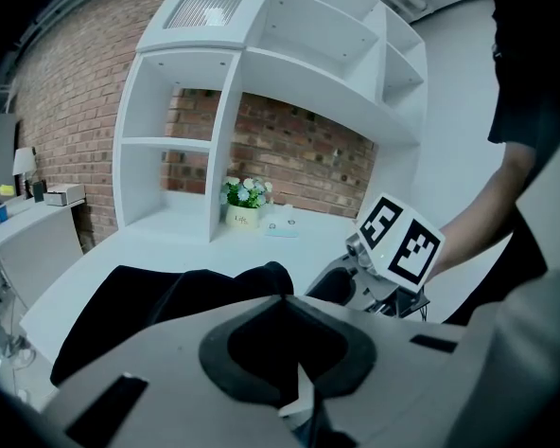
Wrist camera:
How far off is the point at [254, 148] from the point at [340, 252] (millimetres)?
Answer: 556 mm
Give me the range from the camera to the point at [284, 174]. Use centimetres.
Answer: 65.1 cm or so.
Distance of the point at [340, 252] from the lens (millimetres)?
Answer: 501 mm or so.
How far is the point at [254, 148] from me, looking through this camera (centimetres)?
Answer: Around 57.8 cm.
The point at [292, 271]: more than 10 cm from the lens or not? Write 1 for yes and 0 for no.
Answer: 1
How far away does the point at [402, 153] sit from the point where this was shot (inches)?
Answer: Close to 19.2 in.
